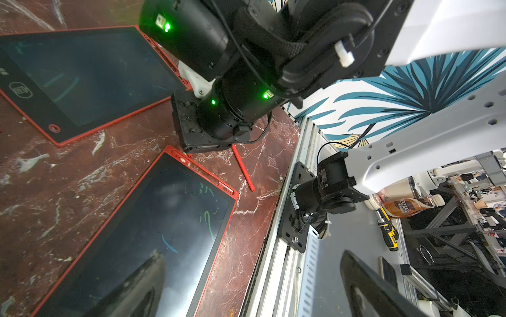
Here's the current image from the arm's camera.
The Euclidean distance from the gripper fingertips to the red stylus is 27 cm.
Measured left/right from the fingertips, the writing tablet at 160,217 sits 12 cm to the left.
Only counting the approach direction, the writing tablet at 160,217 is forward of the fingertip plane by 12 cm.
